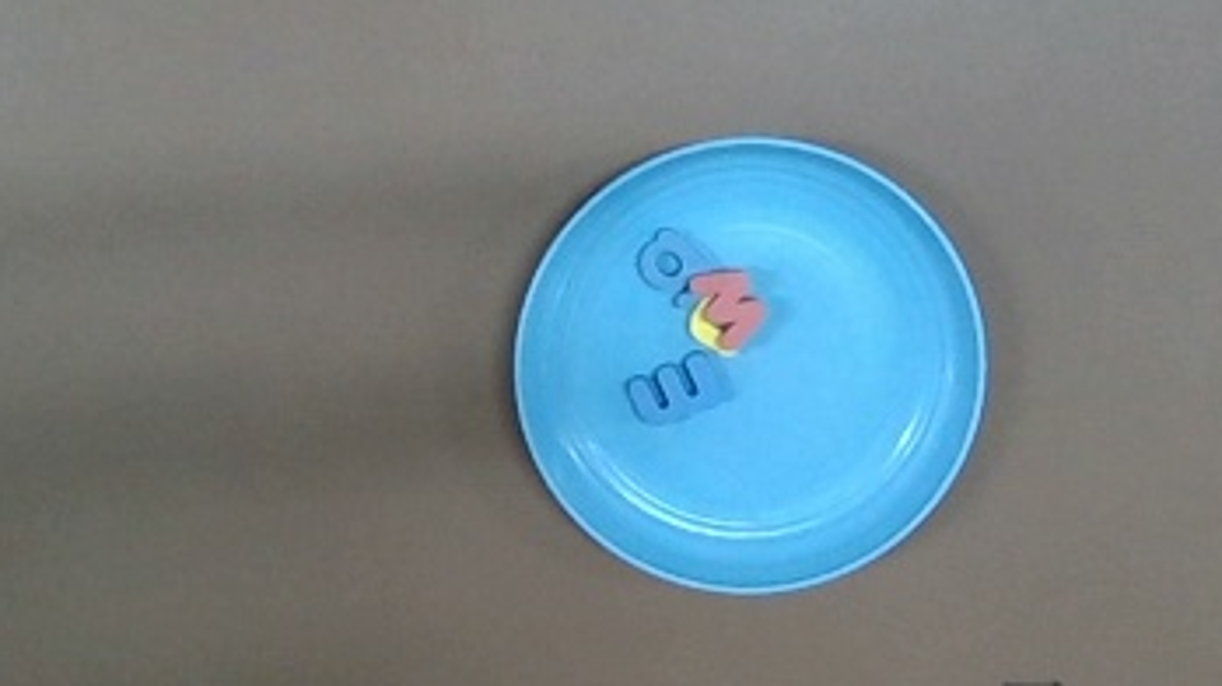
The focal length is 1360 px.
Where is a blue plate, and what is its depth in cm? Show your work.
Location: (751, 365)
Opposite edges: (516, 364), (985, 364)
Size in pixels = 985 - 516 = 469 px
True size: about 19.7 cm
Depth = focal length * true size / size in pixels = 1360 * 19.7 / 469 = 57.1 cm
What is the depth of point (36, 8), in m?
0.568
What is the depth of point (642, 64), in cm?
57.2
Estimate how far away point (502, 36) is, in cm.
57.1
